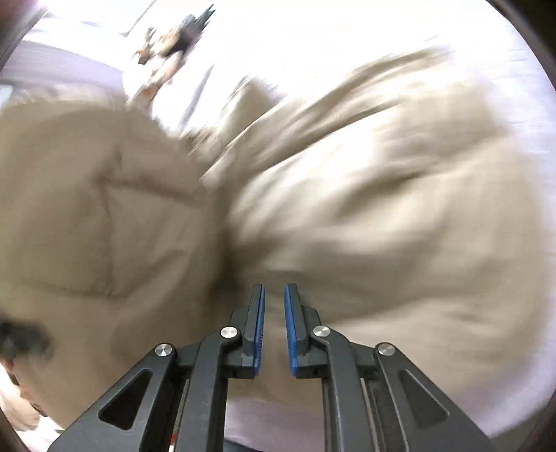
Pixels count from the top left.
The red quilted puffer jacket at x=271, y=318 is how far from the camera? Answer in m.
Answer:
I don't see the red quilted puffer jacket anywhere in the frame.
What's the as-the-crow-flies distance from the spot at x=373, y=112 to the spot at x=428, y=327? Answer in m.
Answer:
0.162m
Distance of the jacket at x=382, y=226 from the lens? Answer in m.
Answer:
0.121m
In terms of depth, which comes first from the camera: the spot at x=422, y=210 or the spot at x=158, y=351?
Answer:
The spot at x=158, y=351
